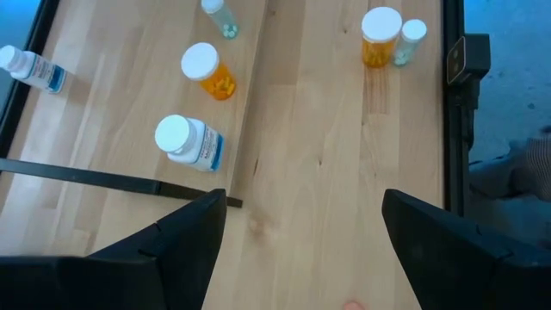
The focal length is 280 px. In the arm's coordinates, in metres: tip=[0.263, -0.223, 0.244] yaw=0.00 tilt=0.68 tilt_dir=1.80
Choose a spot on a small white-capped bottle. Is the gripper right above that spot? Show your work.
Small white-capped bottle: pixel (414, 29)
Spot straight below the gripper: (324, 235)
Gap right in the image ≈ 0.116 m
Gap up in the image ≈ 0.221 m
Image right, in the arm's axes = (cos(yaw), sin(yaw)) = (cos(0.00), sin(0.00)) = (1.000, 0.000)
Image up, in the arm's axes = (-sin(yaw), cos(yaw)) = (0.000, 1.000)
Move = gap right × image right + gap up × image up = 0.116 × (1.000, 0.000) + 0.221 × (0.000, 1.000) = (0.116, 0.221) m
Goal = tip + move = (0.263, -0.223) + (0.116, 0.221) = (0.379, -0.002) m
Length of the move = √(0.116² + 0.221²) = 0.250 m
Lined up (within 0.02 m)? 0.250 ≥ 0.02, so no
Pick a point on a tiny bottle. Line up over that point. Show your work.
Tiny bottle: pixel (190, 141)
Spot straight below the gripper: (324, 235)
Gap right in the image ≈ -0.126 m
Gap up in the image ≈ 0.087 m
Image right, in the arm's axes = (cos(yaw), sin(yaw)) = (cos(0.00), sin(0.00)) = (1.000, 0.000)
Image up, in the arm's axes = (-sin(yaw), cos(yaw)) = (0.000, 1.000)
Move = gap right × image right + gap up × image up = -0.126 × (1.000, 0.000) + 0.087 × (0.000, 1.000) = (-0.126, 0.087) m
Goal = tip + move = (0.263, -0.223) + (-0.126, 0.087) = (0.137, -0.136) m
Length of the move = √((-0.126)² + 0.087²) = 0.153 m
Lined up already (within 0.02 m)? 0.153 ≥ 0.02, so no
